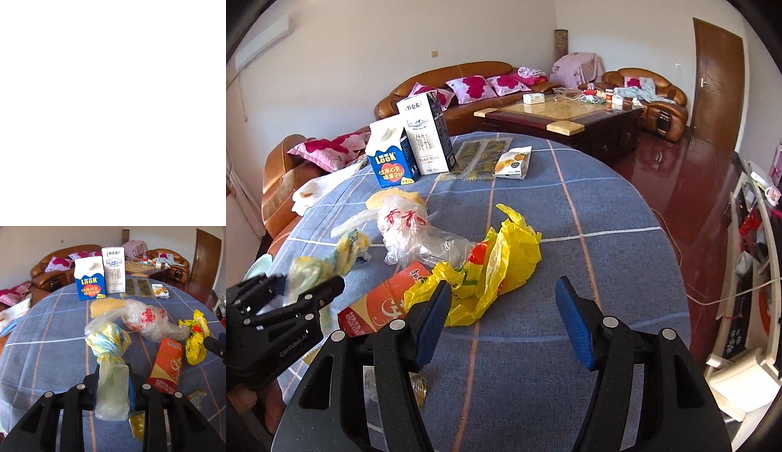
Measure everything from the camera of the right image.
| measured depth of the point at <592, 137> | 1.036 meters. |
| the coffee table seen at <559, 115>/the point at <539, 45> farther from lens | The point at <539, 45>. |
| the snack packet seen at <513, 161> distance from lens | 0.279 meters. |
| estimated depth of the crumpled yellow plastic bag seen at <500, 257> | 0.140 meters. |
